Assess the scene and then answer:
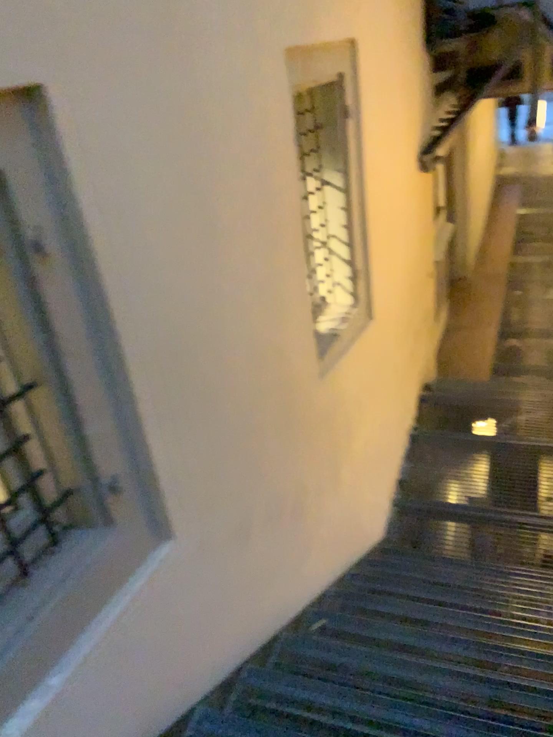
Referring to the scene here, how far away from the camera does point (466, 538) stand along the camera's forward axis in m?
4.07

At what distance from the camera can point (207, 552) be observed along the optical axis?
213 centimetres

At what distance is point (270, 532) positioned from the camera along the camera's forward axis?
8.69ft

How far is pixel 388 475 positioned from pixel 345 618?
1898 millimetres

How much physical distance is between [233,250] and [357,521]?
2.31m

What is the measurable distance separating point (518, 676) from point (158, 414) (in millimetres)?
1625

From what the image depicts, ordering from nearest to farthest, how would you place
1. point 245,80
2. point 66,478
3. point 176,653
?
point 66,478 < point 176,653 < point 245,80

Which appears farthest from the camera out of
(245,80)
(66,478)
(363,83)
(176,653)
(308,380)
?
(363,83)

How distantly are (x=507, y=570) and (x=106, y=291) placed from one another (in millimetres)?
3030

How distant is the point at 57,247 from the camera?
1.42 meters

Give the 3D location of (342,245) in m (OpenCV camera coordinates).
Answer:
(0.41, -0.70, 3.76)

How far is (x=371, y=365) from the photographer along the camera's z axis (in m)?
4.09

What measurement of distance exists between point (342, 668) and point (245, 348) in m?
1.26

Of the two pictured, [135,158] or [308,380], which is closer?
[135,158]

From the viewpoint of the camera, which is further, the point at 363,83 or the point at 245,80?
the point at 363,83

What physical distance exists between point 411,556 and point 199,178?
2794 mm

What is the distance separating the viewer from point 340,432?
3.50 m

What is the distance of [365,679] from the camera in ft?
7.31

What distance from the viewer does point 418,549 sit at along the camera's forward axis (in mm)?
3928

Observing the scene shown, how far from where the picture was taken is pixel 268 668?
2254 millimetres

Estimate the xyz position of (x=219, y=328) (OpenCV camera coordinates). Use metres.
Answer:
(-0.19, -0.11, 2.12)

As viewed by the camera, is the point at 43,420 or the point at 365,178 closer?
the point at 43,420

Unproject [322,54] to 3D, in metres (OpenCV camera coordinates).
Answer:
(0.22, -1.43, 2.89)
